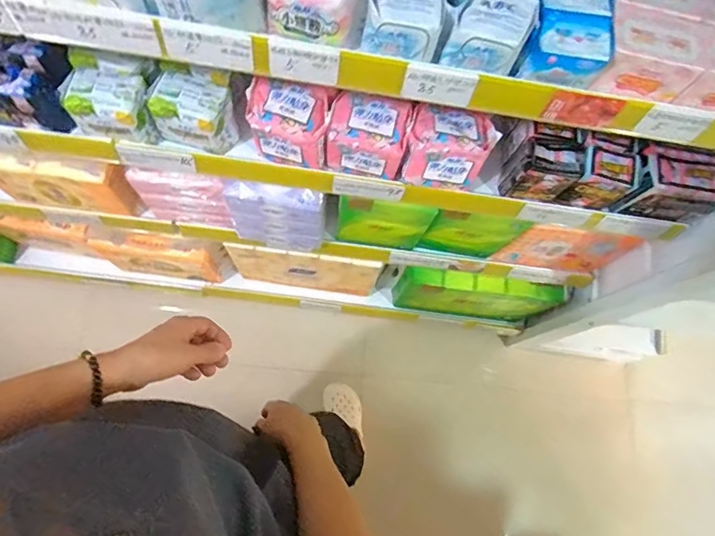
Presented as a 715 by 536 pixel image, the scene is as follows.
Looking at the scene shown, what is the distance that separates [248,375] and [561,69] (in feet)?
3.66

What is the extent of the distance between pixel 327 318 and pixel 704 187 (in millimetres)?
911

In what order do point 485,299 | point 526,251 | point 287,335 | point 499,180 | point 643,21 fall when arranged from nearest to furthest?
point 643,21 → point 499,180 → point 526,251 → point 485,299 → point 287,335

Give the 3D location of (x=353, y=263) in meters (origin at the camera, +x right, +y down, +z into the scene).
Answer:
(-0.009, -0.011, 1.040)

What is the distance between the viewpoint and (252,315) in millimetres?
1294

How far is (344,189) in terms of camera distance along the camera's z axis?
720 millimetres

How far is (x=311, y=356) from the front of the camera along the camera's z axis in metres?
1.34

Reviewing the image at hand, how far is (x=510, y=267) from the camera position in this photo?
990 millimetres

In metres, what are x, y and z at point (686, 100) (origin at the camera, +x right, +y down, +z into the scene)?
(0.341, -0.174, 0.484)

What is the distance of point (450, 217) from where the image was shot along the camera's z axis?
792 millimetres

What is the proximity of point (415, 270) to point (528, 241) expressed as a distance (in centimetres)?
25.3

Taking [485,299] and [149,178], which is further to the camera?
[485,299]

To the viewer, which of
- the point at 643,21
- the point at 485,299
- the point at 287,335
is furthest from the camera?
the point at 287,335

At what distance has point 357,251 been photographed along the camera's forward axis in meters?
0.99

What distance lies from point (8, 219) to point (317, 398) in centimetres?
88.7

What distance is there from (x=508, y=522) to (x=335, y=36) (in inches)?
53.96

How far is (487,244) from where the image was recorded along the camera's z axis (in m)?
0.92

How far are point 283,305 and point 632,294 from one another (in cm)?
83.2

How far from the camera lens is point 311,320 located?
130.6 centimetres

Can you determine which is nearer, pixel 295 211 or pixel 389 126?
pixel 389 126

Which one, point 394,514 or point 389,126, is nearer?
point 389,126

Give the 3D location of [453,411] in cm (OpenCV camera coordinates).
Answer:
(28.7, 43.1, 140.2)

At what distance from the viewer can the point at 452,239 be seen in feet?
2.98
